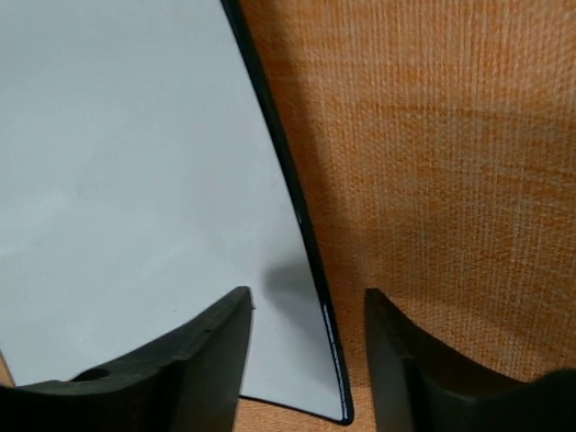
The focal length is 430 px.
1. Find the plate. Give the pixel, then the depth in cm.
(x=106, y=169), 16.0 centimetres
